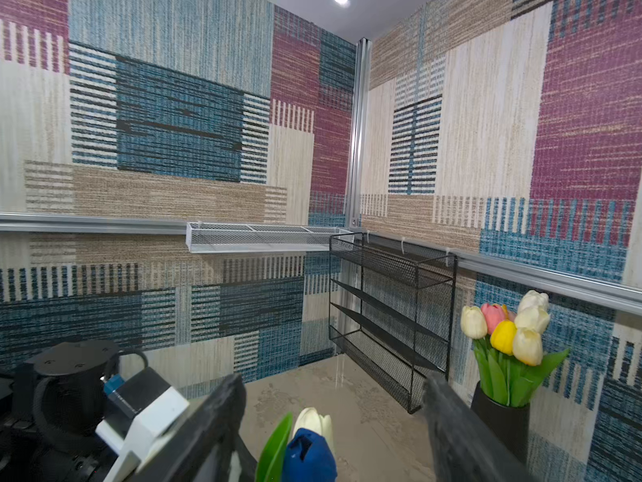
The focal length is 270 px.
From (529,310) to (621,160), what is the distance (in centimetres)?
25.0

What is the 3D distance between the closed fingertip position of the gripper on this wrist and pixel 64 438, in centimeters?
27.6

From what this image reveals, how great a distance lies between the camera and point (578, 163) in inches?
16.15

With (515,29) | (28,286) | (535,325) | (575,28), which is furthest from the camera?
(28,286)

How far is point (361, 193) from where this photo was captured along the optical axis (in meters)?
0.89

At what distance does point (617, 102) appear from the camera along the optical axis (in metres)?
0.37

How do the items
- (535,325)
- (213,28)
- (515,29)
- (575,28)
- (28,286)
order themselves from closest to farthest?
(535,325)
(575,28)
(515,29)
(28,286)
(213,28)

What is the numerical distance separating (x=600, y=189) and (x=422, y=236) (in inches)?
13.35

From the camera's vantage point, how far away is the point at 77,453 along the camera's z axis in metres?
0.24

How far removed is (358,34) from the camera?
31.38 inches

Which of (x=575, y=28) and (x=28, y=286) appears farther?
(x=28, y=286)

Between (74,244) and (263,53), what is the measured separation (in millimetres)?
597

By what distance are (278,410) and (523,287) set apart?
584 mm

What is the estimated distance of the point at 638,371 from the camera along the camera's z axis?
37.1 cm

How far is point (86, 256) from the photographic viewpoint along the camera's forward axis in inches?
23.38

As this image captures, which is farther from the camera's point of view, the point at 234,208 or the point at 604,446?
the point at 234,208

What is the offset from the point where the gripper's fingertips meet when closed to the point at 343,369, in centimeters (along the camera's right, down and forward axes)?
(6.8, 31.4, 72.9)

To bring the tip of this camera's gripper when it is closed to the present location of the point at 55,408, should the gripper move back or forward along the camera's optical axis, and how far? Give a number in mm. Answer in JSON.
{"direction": "forward", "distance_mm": 139}

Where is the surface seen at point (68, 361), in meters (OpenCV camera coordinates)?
(-0.221, 0.099, 0.251)

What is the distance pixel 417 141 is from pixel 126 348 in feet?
2.76

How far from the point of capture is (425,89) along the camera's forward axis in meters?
0.65

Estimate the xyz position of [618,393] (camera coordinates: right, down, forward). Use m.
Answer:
(0.450, 0.215, 0.389)

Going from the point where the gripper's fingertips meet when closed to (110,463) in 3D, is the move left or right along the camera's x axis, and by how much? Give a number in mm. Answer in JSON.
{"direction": "left", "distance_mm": 182}

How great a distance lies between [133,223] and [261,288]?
13.63 inches

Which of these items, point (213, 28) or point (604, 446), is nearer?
point (604, 446)

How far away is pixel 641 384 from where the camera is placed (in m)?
0.37

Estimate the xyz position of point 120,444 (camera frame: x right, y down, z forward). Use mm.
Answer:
(-138, 132, 196)
